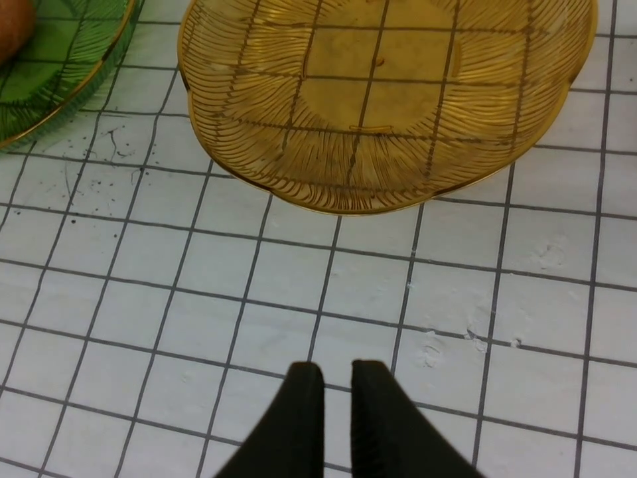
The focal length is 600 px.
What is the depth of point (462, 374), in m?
0.324
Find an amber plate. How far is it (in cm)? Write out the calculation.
Pixel: (369, 101)
Endpoints: (189, 107), (561, 107)
Apparent span = 561 − 189 = 372 px
True span ≈ 22.0 cm
Depth = focal length × true span / apparent span = 600 × 22.0 / 372 = 35.5 cm
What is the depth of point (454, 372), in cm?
32.5
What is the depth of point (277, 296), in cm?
36.3
